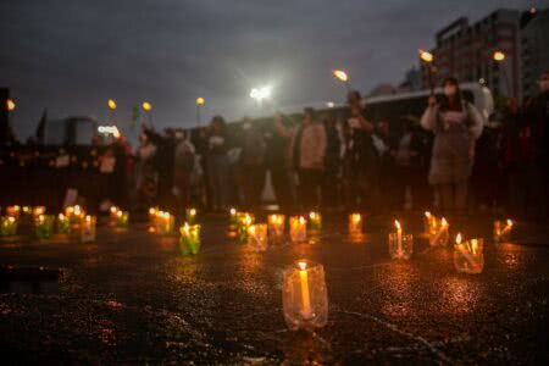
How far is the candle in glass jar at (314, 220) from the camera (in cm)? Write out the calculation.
Edges: (315, 211), (315, 230)
Real span ≈ 27.7 cm
Span in the image = 230 - 211 = 19 px
Focal length ≈ 520 px
Depth = focal length · real span / span in the image = 520 · 27.7 / 19 = 758.1 cm
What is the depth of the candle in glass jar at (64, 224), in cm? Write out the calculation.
Edges: (63, 213), (63, 233)
Real span ≈ 29.3 cm
Span in the image = 233 - 213 = 20 px
Depth = focal length · real span / span in the image = 520 · 29.3 / 20 = 761.8 cm
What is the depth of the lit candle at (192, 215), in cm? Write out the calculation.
Edges: (191, 207), (191, 224)
Real span ≈ 25.9 cm
Span in the image = 224 - 207 = 17 px
Depth = focal length · real span / span in the image = 520 · 25.9 / 17 = 792.2 cm
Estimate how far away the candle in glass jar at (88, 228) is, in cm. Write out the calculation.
Edges: (88, 214), (87, 242)
Real span ≈ 33.4 cm
Span in the image = √((88 - 87)² + (242 - 214)²) = 28 px
Depth = focal length · real span / span in the image = 520 · 33.4 / 28 = 620.3 cm
